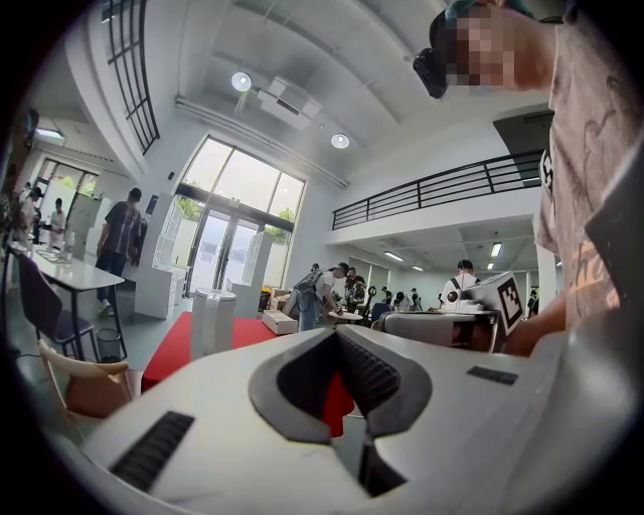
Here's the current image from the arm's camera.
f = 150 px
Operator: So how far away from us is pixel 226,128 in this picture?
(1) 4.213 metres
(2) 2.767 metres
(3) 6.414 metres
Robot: 2
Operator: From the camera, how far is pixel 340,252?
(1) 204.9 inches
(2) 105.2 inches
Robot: 1
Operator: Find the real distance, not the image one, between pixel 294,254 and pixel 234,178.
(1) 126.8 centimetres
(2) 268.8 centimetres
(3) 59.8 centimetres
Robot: 2
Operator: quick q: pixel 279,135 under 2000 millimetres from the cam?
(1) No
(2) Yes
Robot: 1
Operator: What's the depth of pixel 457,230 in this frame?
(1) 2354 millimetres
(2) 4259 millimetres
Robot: 1
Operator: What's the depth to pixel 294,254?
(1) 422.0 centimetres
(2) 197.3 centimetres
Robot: 1
